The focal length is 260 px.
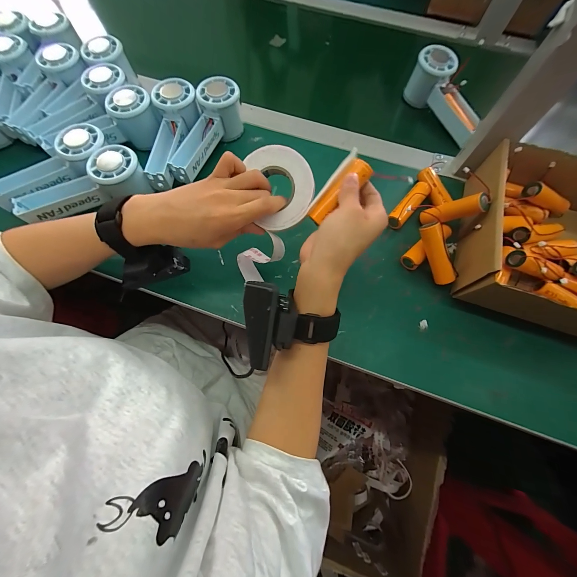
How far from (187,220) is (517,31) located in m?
0.71

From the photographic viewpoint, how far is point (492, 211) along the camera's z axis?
10.87 inches

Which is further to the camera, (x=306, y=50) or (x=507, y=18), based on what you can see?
(x=306, y=50)

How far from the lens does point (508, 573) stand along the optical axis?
1.677ft

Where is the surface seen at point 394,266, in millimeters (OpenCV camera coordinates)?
(133, -28, 323)

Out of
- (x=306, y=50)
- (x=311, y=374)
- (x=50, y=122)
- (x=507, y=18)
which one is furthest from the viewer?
(x=306, y=50)

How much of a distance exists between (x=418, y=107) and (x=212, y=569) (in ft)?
1.94

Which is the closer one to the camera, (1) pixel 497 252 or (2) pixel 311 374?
(2) pixel 311 374

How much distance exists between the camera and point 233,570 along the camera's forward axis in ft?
0.46

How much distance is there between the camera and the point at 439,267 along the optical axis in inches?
11.64

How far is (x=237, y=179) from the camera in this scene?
0.23 metres

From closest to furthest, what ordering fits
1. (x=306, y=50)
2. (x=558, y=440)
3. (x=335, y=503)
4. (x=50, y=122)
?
(x=558, y=440) → (x=50, y=122) → (x=335, y=503) → (x=306, y=50)

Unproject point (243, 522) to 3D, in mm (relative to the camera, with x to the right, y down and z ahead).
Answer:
(-29, 150, 165)

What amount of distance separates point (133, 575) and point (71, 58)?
1.890 ft

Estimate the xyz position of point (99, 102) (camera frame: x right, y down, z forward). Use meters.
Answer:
(-0.261, -0.257, 0.355)

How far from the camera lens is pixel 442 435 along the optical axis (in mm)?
651

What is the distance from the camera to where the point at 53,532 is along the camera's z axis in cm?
11.8

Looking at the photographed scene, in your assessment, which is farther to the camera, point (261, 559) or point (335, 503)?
point (335, 503)

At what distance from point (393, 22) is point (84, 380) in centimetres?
76.0

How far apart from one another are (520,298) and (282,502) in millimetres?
335

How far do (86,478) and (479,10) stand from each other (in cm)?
84.5

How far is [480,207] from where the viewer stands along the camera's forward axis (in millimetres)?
280

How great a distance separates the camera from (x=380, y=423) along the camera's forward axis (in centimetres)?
72.8
